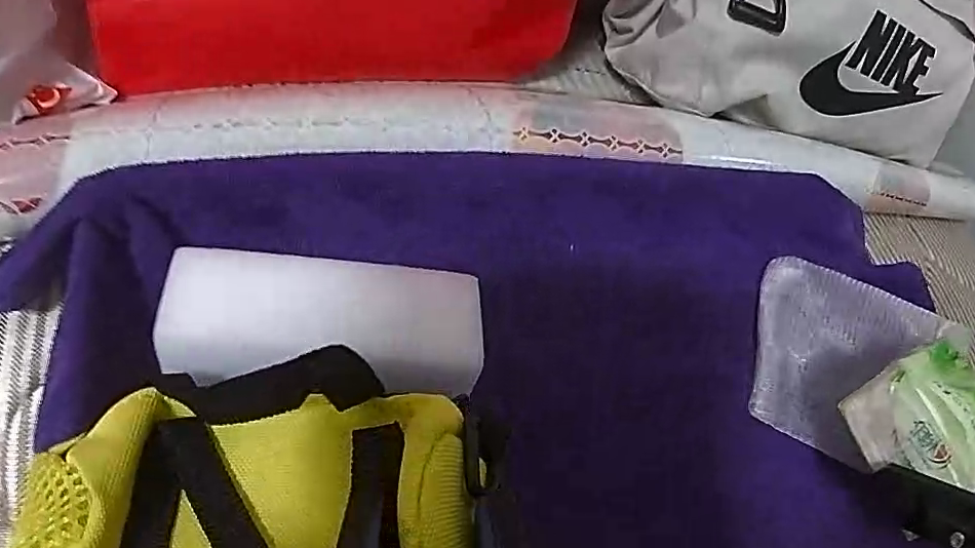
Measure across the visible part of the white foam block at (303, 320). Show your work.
Physical size ≈ 8.1 cm
Edges: (155, 314), (483, 329)
Apparent size = √((483 - 155)² + (329 - 314)²) = 328 px
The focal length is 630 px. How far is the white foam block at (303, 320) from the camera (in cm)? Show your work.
Depth = focal length · physical size / apparent size = 630 · 8.1 / 328 = 15.6 cm
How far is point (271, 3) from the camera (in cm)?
22.8
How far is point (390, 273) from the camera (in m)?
0.159
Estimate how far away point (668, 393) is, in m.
0.221
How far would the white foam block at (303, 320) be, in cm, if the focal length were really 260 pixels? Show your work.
Depth = focal length · physical size / apparent size = 260 · 8.1 / 328 = 6.4 cm
